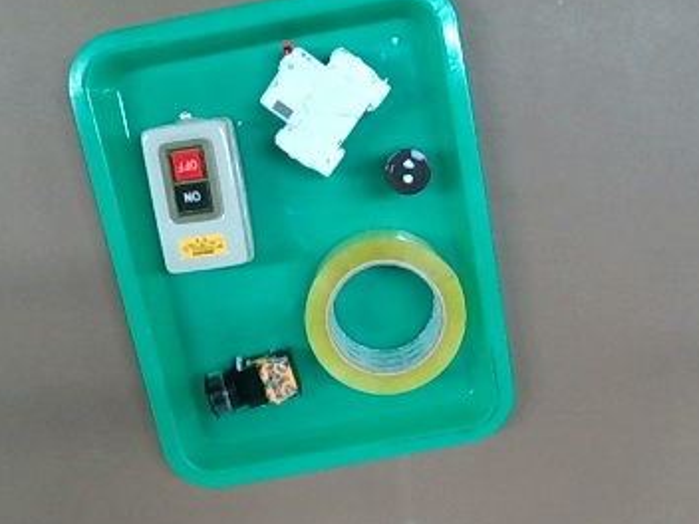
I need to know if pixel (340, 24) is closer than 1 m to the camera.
yes
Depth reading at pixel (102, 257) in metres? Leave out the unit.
0.568
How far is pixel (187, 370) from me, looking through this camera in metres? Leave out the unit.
0.583
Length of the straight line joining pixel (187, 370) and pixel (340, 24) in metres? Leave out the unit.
0.275
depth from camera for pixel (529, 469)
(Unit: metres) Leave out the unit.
0.601
